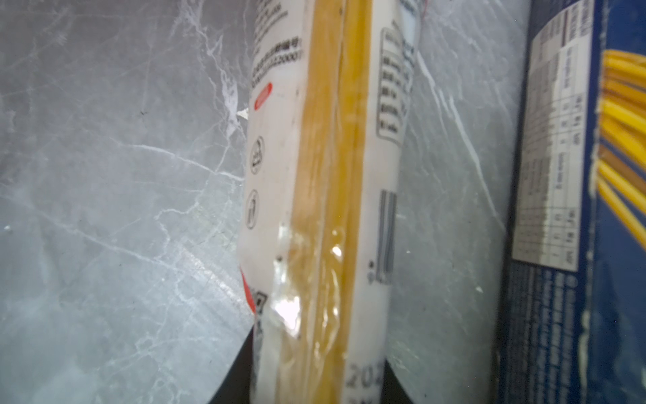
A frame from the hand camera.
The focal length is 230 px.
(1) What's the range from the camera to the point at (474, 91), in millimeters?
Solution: 113 mm
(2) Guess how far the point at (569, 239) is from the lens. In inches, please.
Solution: 3.2 in
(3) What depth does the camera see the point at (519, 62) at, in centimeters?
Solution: 11.4 cm
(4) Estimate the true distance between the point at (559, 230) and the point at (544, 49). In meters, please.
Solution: 0.075 m
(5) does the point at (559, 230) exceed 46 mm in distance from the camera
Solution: Yes
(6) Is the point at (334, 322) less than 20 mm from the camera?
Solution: No
